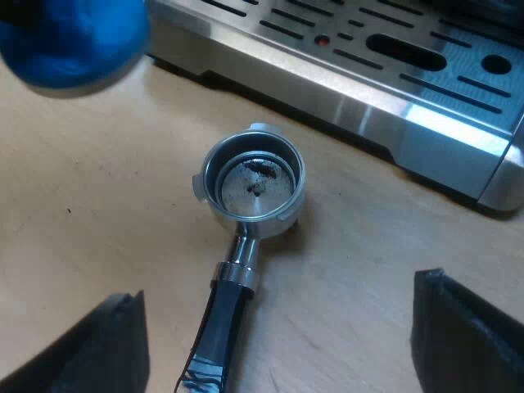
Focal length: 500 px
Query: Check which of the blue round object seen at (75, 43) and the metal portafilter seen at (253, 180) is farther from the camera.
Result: The metal portafilter.
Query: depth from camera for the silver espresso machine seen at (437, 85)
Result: 12.6 inches.
